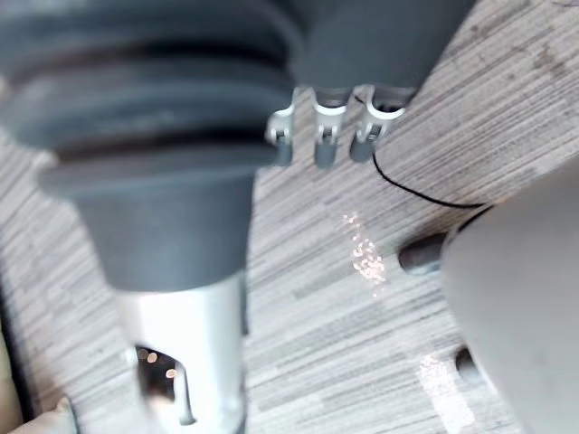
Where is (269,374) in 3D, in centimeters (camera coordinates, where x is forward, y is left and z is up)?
(64.7, 3.1, -35.1)

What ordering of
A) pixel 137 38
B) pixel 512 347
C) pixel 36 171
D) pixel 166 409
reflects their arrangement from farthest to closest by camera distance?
1. pixel 36 171
2. pixel 512 347
3. pixel 166 409
4. pixel 137 38

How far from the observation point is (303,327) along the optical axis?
2.039 feet

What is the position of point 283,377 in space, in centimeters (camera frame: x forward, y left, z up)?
(63.2, -0.3, -34.9)

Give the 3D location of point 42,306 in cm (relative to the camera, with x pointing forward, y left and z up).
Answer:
(100.6, 89.9, -29.7)

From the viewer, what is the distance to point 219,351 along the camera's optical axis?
0.06 m

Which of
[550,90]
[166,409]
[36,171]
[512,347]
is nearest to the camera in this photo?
[166,409]

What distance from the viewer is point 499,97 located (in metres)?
0.50

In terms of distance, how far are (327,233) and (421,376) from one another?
0.33 meters

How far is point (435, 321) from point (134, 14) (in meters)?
0.62

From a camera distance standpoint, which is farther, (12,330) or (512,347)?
(12,330)

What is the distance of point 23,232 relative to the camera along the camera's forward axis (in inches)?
42.79

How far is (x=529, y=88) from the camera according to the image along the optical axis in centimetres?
48.5

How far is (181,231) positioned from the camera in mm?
50

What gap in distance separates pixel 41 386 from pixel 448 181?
146.9cm

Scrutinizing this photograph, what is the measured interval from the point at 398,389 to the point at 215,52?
65.5 centimetres

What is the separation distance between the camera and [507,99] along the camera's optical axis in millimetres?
497

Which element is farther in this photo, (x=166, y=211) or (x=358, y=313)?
(x=358, y=313)

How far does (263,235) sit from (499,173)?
0.49 meters

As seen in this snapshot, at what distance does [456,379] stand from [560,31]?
2.194ft

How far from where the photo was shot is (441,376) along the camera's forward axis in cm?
51.4

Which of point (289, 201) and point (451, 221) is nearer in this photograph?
point (451, 221)

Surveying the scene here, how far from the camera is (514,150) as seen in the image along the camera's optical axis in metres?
0.49
